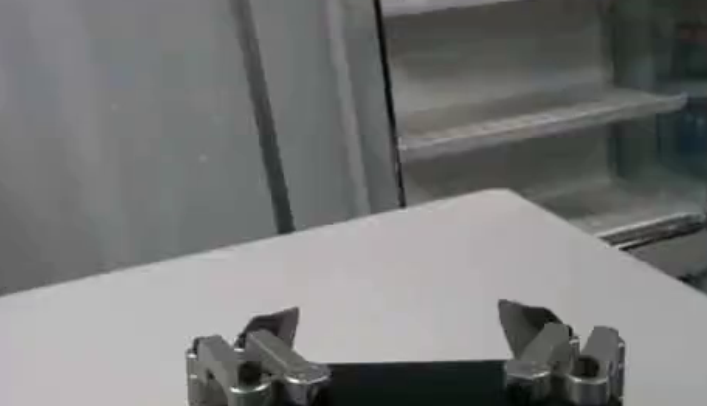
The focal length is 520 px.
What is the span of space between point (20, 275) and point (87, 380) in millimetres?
1698

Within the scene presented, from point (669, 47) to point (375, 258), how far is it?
1.419m

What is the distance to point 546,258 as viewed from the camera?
1.713ft

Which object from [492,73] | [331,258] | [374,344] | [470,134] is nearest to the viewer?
[374,344]

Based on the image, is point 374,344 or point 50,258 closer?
point 374,344

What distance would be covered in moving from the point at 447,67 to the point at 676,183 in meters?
0.831

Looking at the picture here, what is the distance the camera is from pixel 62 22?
1.689 metres

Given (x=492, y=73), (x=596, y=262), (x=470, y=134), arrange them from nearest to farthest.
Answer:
1. (x=596, y=262)
2. (x=470, y=134)
3. (x=492, y=73)

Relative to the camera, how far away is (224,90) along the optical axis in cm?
183.3

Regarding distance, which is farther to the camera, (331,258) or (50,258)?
(50,258)

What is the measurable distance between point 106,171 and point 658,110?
178.8 cm

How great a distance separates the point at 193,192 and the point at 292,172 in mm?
362

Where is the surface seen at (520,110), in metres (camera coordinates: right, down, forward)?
(0.516, -0.284, 1.558)

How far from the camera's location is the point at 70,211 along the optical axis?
1.833m

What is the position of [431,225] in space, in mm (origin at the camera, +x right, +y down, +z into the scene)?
(101, 29, 653)

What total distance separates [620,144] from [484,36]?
0.642m

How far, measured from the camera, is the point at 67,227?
1.843 metres

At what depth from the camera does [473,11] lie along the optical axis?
1670 millimetres

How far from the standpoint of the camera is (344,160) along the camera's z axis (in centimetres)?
196.8

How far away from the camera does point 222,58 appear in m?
1.807

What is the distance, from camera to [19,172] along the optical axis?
1.771m

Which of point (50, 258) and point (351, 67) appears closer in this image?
point (351, 67)

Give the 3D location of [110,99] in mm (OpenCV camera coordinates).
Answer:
(-807, -343, 1770)
